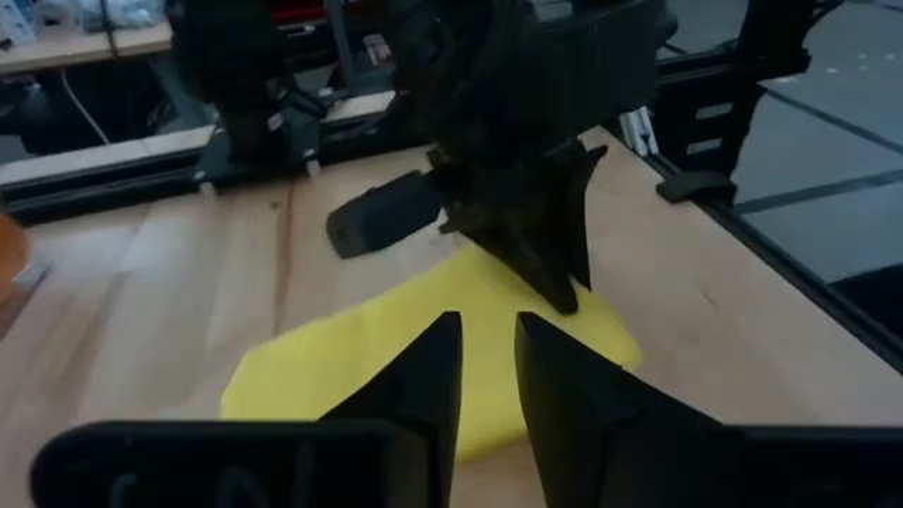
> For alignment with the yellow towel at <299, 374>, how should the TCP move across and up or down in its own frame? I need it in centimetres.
Left: 9.5 centimeters and down: 8.9 centimeters.
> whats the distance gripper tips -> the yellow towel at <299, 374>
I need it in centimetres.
17.4 centimeters.
